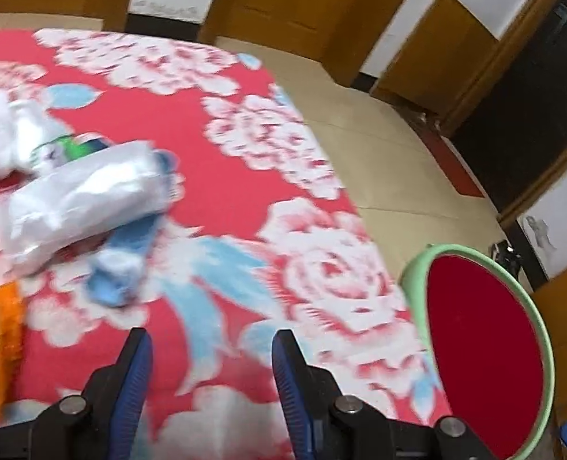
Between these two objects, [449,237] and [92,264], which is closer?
[92,264]

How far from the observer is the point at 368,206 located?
52.44 inches

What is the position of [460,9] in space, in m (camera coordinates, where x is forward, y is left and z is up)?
(1.678, -1.163, 1.339)

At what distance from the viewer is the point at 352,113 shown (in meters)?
1.817

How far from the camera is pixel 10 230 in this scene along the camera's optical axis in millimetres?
104

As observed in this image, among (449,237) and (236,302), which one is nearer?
(236,302)

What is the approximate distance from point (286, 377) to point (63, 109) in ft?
0.654

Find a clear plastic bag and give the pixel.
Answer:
(88, 206)

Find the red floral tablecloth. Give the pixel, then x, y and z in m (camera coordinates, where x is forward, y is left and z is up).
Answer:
[250, 234], at (0.189, 0.018, -0.003)

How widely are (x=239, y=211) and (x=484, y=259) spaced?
320 millimetres

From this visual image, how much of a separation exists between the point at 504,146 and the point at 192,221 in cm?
264.1

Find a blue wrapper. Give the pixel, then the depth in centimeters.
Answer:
(123,263), 12.7 centimeters

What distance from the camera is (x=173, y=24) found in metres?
1.392

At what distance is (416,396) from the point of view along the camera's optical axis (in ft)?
0.575

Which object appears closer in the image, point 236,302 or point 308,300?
point 236,302

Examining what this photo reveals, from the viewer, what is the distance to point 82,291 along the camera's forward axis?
126mm

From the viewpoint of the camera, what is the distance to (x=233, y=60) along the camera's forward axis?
31.9 centimetres

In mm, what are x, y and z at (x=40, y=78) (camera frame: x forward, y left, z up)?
(189, 163, 111)

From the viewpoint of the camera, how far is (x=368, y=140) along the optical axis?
5.549ft

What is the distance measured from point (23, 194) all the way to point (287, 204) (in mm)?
149
